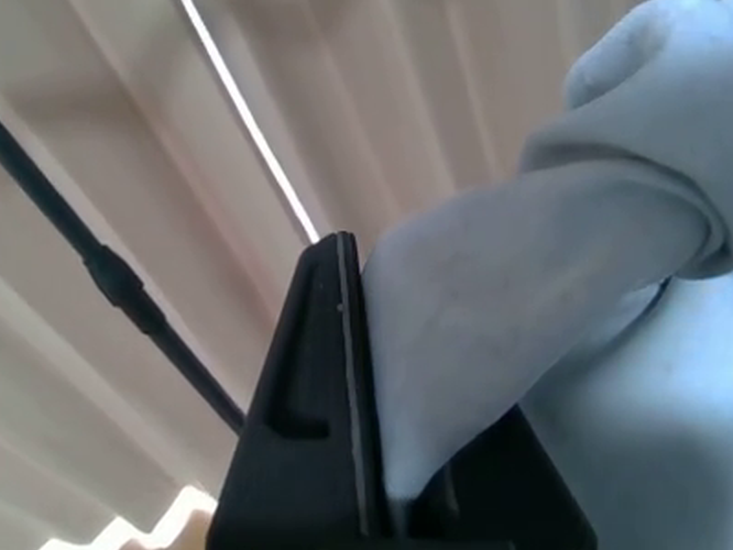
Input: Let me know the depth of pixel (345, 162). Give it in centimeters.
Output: 70.7
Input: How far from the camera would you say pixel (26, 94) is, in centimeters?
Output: 56.4
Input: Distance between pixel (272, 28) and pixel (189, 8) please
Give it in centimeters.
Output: 7.9
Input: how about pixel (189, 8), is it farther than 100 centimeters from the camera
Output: No
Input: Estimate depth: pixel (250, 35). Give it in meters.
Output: 0.565
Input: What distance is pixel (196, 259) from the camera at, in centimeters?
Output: 75.0
